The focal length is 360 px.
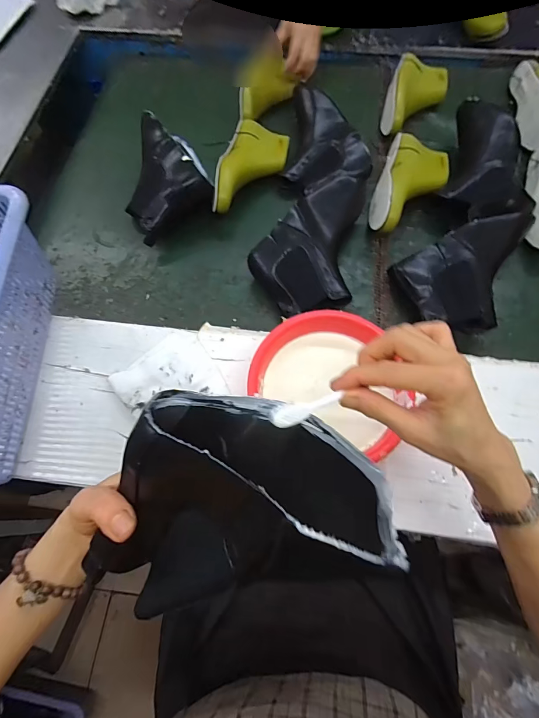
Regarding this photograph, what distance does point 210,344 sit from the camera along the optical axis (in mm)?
516

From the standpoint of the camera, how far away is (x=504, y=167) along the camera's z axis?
583 millimetres

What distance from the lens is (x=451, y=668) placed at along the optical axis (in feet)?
1.38

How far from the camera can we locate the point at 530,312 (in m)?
0.56

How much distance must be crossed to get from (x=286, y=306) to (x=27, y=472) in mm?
425

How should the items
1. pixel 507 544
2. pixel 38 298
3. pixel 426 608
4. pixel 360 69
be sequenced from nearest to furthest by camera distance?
pixel 507 544 < pixel 426 608 < pixel 38 298 < pixel 360 69

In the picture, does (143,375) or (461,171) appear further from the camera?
(461,171)

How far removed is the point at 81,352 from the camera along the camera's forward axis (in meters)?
0.52

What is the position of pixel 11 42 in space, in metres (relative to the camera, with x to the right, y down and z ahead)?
(-0.598, -0.736, 0.825)

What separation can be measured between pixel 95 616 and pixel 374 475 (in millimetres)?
1137

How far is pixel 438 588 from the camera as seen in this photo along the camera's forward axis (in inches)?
18.45

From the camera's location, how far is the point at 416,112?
0.74 meters

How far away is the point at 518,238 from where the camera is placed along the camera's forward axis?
566 mm

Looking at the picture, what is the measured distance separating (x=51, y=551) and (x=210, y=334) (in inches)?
12.33

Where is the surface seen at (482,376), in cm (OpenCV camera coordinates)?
(30.1, 2.4, 50.3)

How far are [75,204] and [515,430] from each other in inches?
33.47

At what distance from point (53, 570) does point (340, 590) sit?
316 millimetres

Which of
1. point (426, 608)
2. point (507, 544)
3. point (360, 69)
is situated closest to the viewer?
point (507, 544)

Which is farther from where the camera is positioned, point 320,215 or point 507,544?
point 320,215

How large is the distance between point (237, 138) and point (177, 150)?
138 millimetres

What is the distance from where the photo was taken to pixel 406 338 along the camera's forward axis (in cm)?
28.5

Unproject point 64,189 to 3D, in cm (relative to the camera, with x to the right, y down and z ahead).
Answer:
(-42.2, -34.9, 73.1)
